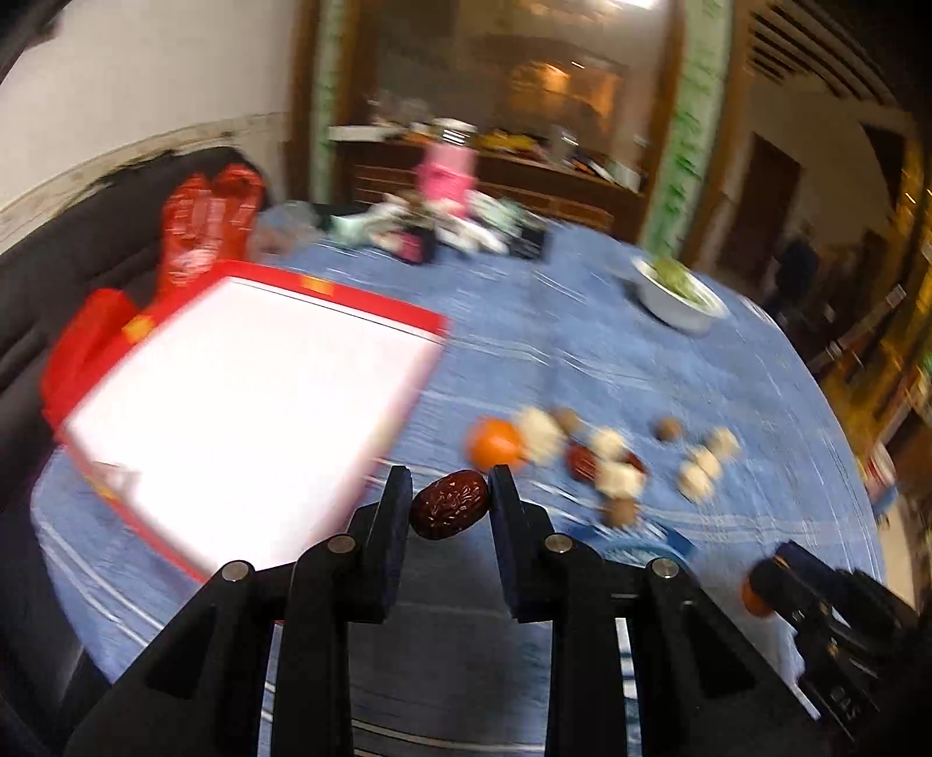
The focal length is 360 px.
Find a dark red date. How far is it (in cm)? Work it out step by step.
Location: (449, 503)
Edges: (436, 479), (462, 531)
Span in pixels = √((462 - 436)² + (531 - 479)²) = 58 px
Physical span ≈ 1.9 cm
Depth = focal length × physical span / span in pixels = 360 × 1.9 / 58 = 11.8 cm
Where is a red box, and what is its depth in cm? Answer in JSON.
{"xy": [373, 306], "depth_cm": 32.0}
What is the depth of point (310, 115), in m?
1.220
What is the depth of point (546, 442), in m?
0.230
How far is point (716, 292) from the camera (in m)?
0.581
